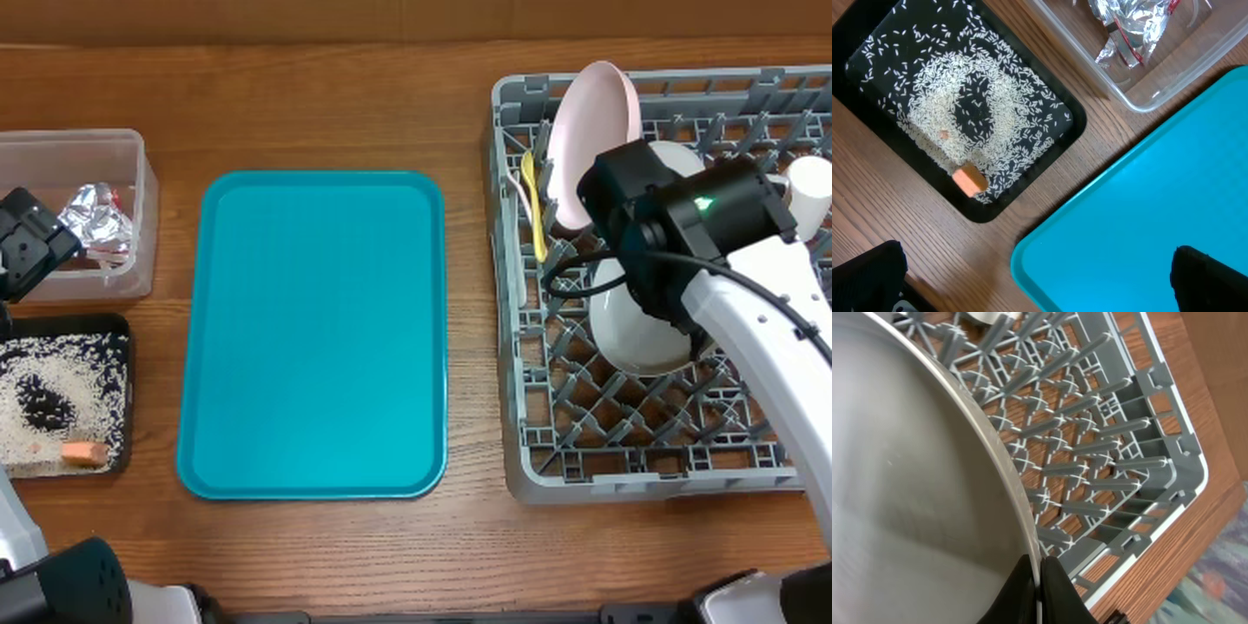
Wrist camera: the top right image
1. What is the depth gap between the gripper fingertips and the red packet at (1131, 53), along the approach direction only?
27 cm
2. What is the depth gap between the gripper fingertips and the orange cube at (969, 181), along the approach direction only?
21 cm
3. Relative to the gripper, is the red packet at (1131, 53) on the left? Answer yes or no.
no
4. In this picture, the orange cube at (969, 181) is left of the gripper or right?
left
